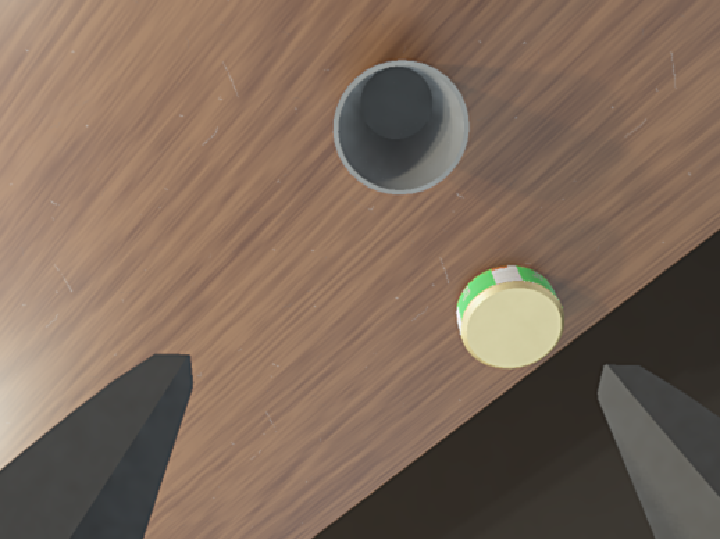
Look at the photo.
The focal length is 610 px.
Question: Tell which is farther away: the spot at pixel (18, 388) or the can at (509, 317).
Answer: spot at pixel (18, 388)

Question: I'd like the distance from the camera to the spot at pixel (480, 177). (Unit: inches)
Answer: 18.7

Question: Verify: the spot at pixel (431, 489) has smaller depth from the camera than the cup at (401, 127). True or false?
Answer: False

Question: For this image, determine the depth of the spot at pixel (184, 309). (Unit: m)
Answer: 0.534

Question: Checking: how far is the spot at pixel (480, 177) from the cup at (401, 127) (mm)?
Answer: 75

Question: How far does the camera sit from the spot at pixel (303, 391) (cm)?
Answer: 57.4

